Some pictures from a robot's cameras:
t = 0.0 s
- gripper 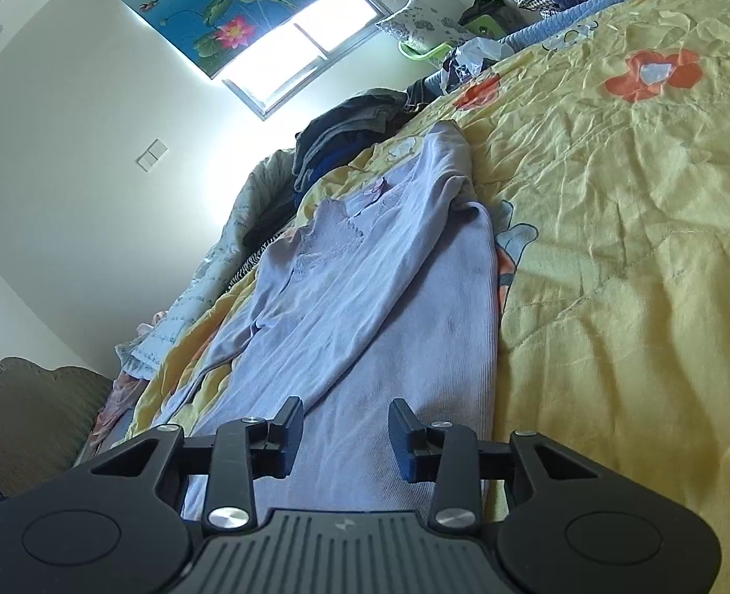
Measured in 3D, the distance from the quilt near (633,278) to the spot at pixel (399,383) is 0.12 m.
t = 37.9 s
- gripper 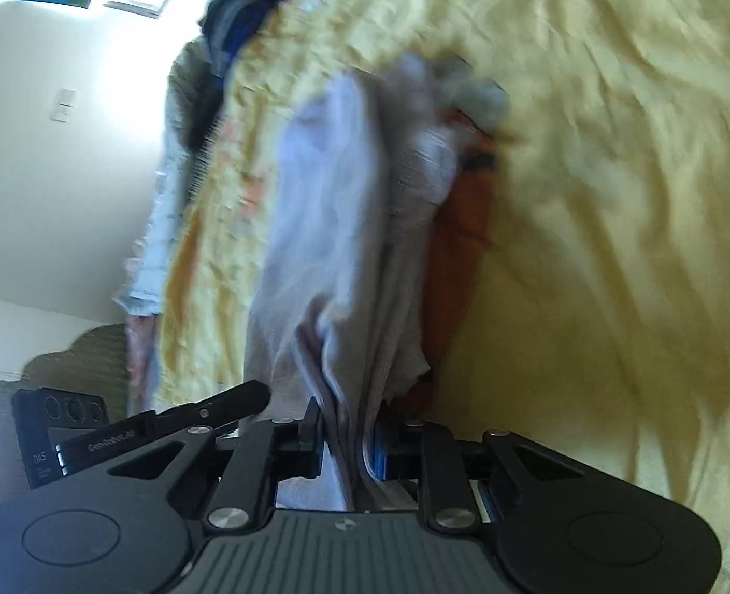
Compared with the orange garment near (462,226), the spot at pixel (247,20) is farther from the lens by 0.36 m.
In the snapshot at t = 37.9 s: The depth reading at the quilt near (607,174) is 0.11 m.
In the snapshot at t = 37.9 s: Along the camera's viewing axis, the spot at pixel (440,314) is 0.16 m out.
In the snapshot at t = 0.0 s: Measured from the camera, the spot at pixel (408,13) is 1.73 m away.
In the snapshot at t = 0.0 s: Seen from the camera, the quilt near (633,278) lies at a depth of 0.13 m.
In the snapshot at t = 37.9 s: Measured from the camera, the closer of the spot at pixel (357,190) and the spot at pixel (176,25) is the spot at pixel (357,190).
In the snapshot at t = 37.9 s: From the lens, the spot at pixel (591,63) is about 0.12 m away.
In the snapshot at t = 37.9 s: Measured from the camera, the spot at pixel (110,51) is 1.35 m away.
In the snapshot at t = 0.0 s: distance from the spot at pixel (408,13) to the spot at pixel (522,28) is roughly 0.74 m
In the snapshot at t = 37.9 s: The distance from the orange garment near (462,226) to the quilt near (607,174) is 0.07 m.
